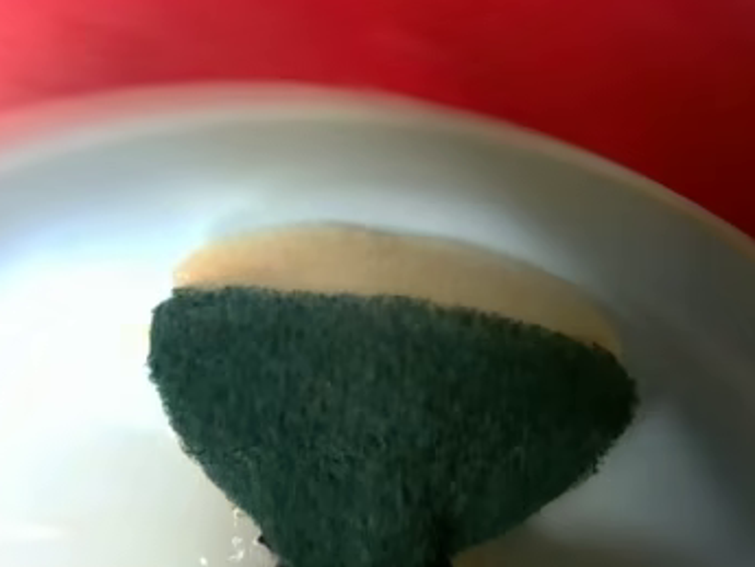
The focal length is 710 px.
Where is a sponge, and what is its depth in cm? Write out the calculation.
Position in the image: (392, 379)
Opposite edges: (229, 497), (516, 263)
Size in the image = √((516 − 229)² + (497 − 263)²) = 370 px
Actual size ≈ 4.6 cm
Depth = focal length × actual size / size in the image = 710 × 4.6 / 370 = 8.8 cm
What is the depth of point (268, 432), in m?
0.081
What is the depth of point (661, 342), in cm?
9.4
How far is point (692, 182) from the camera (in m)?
0.090
